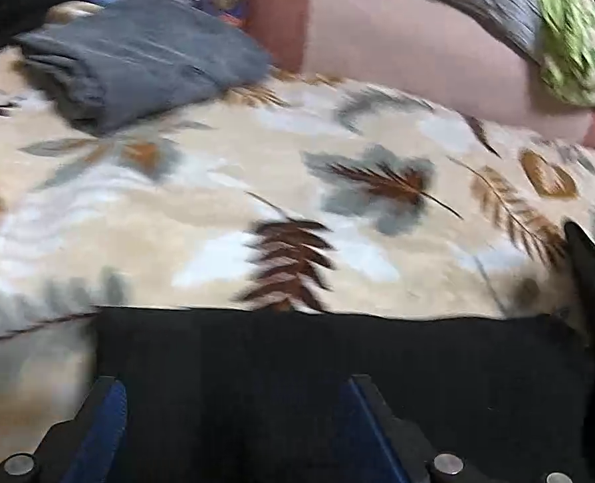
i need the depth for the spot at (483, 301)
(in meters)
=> Around 0.301 meters.
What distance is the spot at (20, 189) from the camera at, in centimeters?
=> Around 26.5 centimeters.
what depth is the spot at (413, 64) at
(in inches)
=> Around 23.4 inches.
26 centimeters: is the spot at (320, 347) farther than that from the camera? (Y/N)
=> N.
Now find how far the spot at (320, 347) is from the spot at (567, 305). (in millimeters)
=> Around 277 millimeters.
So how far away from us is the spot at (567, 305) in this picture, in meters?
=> Around 0.327 meters.
